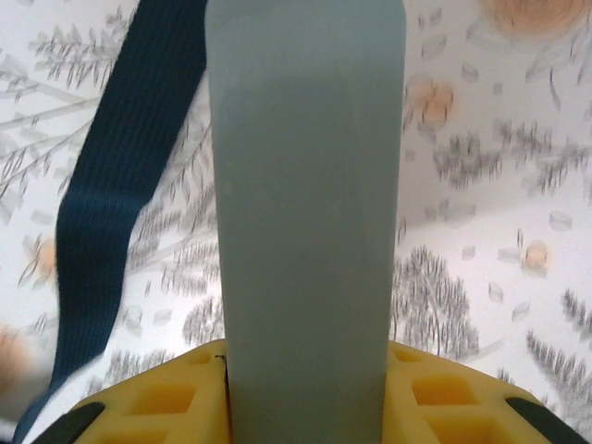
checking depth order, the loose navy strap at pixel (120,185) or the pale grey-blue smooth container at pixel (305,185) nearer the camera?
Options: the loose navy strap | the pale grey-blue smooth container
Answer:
the pale grey-blue smooth container
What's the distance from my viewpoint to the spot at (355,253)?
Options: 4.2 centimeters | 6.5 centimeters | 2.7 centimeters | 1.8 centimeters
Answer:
6.5 centimeters
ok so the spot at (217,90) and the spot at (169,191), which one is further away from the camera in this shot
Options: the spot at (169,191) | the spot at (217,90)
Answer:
the spot at (169,191)
